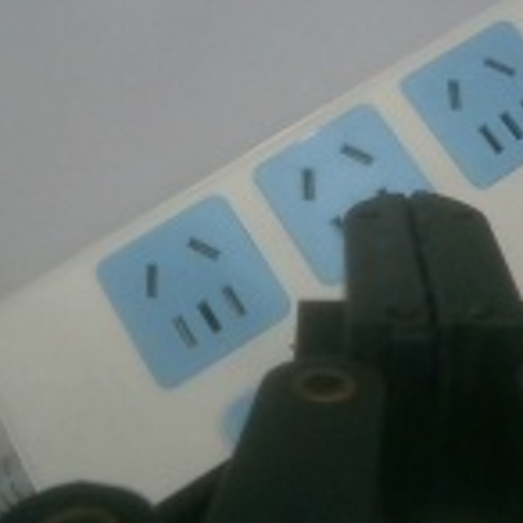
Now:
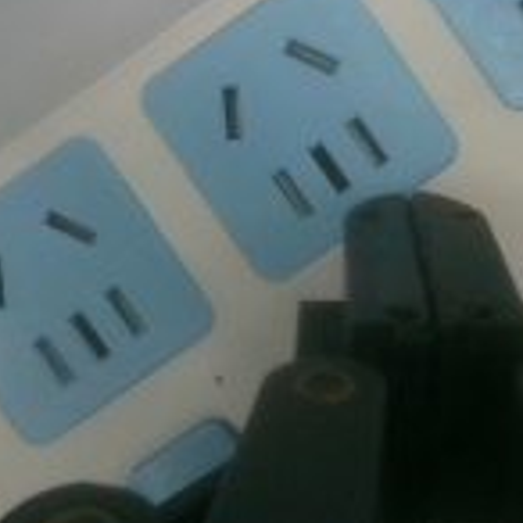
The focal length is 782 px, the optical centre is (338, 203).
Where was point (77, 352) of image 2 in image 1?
[200, 327]
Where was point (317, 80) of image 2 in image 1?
[359, 168]
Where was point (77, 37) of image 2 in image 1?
[199, 161]
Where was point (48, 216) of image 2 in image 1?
[189, 242]
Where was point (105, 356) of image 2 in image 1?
[218, 330]
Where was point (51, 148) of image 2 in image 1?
[196, 202]
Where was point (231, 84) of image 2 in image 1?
[308, 168]
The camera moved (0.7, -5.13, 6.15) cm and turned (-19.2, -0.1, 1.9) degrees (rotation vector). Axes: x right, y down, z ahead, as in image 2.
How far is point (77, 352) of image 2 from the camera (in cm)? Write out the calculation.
In image 1: (200, 327)
Lens distortion: small
Without the rotation = (200, 327) rotated by (19.2, 0.1, -1.9) degrees = (201, 67)
Disparity in y = 67 − 352 = -285 px
Pixels from centre = 67 − 203 = -136 px
Depth = (focal length × move down − pixels from centre × move ahead) ÷ disparity = (782 × (-5.13) − (-136) × 6.15) ÷ (-285) = (-4011.66 − (-836.4)) ÷ (-285) = -3175.26 ÷ (-285) = 11.1 cm
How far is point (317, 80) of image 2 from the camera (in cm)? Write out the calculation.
In image 1: (359, 168)
Lens distortion: small
Without the rotation = (359, 168) rotated by (19.2, 0.1, -1.9) degrees = (356, -110)
Disparity in y = -110 − 80 = -190 px
Pixels from centre = -110 − 203 = -313 px
Depth = (focal length × move down − pixels from centre × move ahead) ÷ disparity = (782 × (-5.13) − (-313) × 6.15) ÷ (-190) = (-4011.66 − (-1924.95)) ÷ (-190) = -2086.71 ÷ (-190) = 11.0 cm
